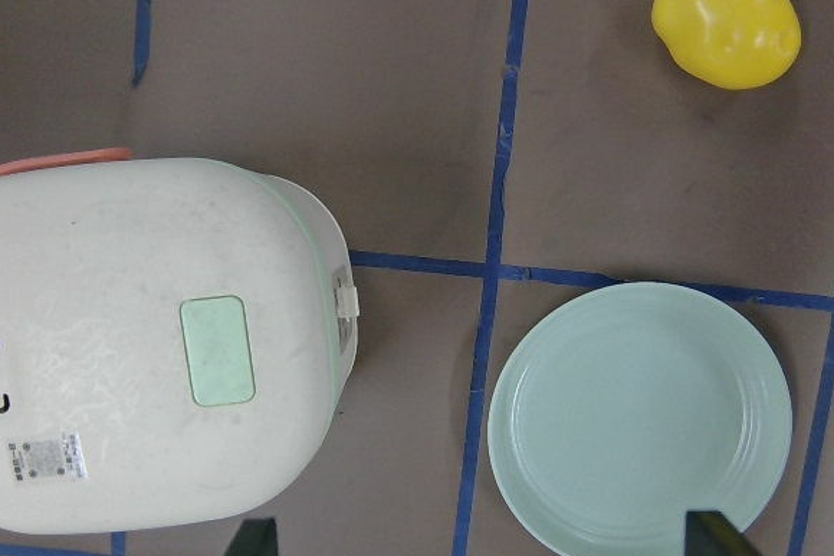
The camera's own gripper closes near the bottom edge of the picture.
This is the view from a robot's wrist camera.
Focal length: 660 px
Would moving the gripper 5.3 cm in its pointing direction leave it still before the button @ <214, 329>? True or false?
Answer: true
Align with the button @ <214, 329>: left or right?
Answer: left
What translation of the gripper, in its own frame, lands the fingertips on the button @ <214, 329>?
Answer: left by 9.8 cm, up by 3.1 cm and forward by 11.3 cm
